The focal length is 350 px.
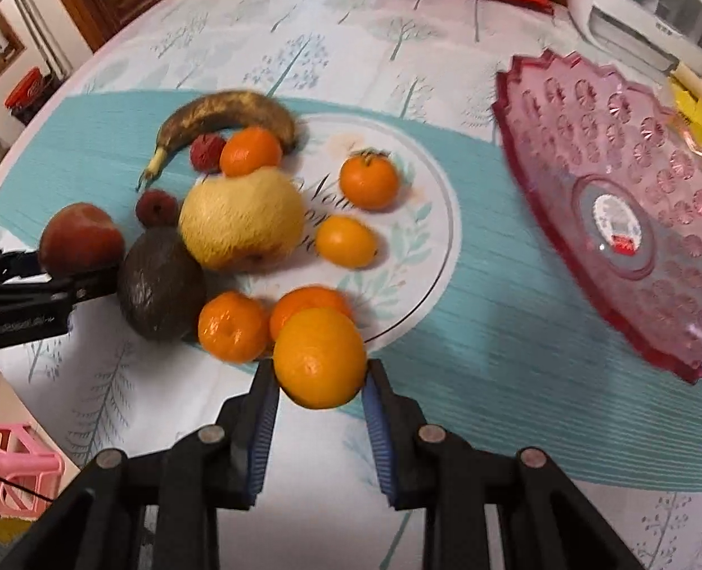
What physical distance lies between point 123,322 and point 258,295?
0.11 m

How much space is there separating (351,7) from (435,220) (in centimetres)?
36.1

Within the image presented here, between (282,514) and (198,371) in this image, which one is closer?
(282,514)

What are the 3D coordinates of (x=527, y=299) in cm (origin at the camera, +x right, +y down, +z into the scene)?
(11.6, 1.0, 20.4)

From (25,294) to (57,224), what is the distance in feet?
0.22

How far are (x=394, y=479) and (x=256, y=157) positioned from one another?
0.21m

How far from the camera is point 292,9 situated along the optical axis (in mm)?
362

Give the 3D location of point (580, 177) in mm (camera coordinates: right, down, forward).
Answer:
(198, -89, 236)

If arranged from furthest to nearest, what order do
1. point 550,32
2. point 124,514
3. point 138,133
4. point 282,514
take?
point 550,32 → point 138,133 → point 282,514 → point 124,514

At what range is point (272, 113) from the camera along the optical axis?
0.24 metres

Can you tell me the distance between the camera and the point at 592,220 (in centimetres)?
22.1

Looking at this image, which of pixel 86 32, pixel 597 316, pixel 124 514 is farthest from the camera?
pixel 86 32

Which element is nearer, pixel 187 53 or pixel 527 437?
pixel 527 437

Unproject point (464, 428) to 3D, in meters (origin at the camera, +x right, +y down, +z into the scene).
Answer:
(0.067, 0.082, 0.179)

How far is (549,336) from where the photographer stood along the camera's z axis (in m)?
0.19

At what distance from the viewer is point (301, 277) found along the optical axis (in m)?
0.22

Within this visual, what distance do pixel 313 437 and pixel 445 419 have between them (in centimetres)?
7.5

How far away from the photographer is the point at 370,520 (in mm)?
161

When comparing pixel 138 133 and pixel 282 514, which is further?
pixel 138 133

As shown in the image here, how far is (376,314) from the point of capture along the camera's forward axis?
20.6 centimetres

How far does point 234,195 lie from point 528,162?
0.17m

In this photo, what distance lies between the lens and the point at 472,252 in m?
0.22

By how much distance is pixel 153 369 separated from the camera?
0.646ft
